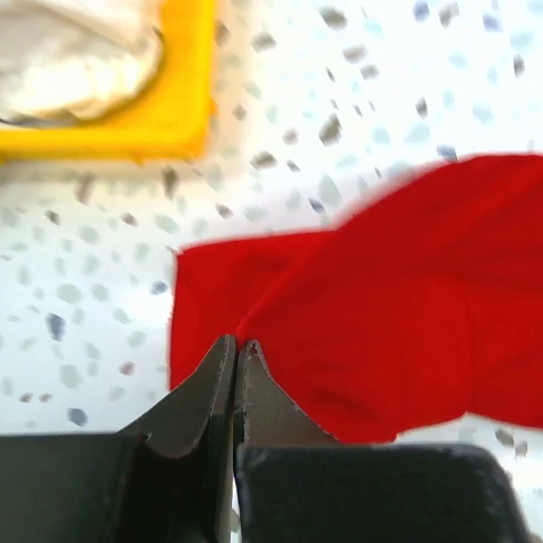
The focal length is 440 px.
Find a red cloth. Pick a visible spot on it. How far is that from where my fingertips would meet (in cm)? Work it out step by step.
Where the fingertips would meet: pixel (238, 348), depth ≈ 14.8 cm
Red cloth: pixel (463, 296), depth ≈ 31.5 cm
Ahead = object depth − fingertip depth = 31.5 − 14.8 = 16.7 cm
Right of the fingertips ≈ 15.2 cm
Down from the fingertips ≈ -0.9 cm
Straight-line distance = √(ahead² + right² + down²) = √(16.7² + 15.2² + (-0.9)²) = 22.6 cm
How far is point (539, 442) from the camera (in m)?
0.298
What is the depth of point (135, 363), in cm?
34.0
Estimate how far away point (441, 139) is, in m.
0.342
